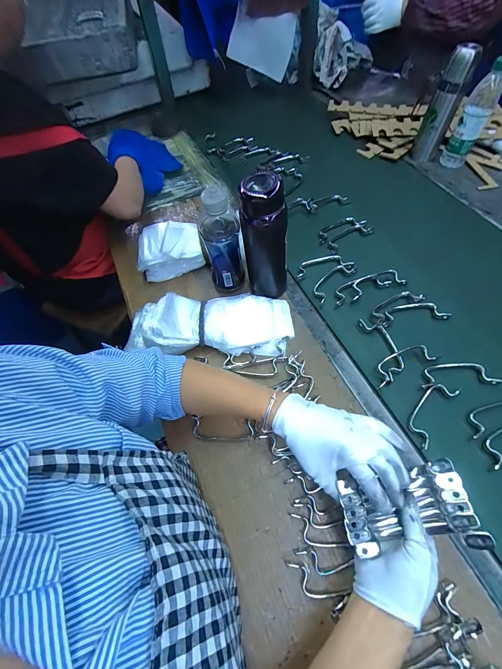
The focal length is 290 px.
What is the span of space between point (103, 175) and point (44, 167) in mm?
100

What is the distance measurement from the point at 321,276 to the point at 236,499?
0.45 m

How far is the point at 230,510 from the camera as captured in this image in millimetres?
426

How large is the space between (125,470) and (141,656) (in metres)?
0.11

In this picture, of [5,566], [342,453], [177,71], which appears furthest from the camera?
[177,71]

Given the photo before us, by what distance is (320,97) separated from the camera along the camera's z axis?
113.0 centimetres

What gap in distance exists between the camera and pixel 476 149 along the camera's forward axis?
0.84 metres

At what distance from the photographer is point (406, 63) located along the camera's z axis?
114.3 cm

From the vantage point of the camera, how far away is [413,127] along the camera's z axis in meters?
0.88

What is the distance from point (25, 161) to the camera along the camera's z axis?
522mm

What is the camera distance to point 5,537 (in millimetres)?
150

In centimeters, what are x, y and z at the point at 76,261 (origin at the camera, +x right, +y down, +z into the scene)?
(-41.2, -17.1, 69.0)

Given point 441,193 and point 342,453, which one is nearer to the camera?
point 342,453

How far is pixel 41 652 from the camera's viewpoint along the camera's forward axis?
0.15m

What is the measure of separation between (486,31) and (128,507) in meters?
1.50

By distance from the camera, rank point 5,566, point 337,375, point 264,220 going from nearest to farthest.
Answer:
point 5,566
point 264,220
point 337,375

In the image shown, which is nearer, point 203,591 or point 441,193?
point 203,591

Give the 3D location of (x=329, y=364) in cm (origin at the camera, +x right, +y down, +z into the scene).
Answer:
(14.4, 5.5, 53.3)

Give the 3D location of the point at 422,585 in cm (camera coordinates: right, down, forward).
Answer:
(17.0, 24.9, 29.1)

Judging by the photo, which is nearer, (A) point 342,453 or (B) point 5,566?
(B) point 5,566

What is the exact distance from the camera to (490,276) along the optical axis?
0.75 meters

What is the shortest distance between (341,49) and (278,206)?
3.747 ft

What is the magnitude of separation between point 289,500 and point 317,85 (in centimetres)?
139.3
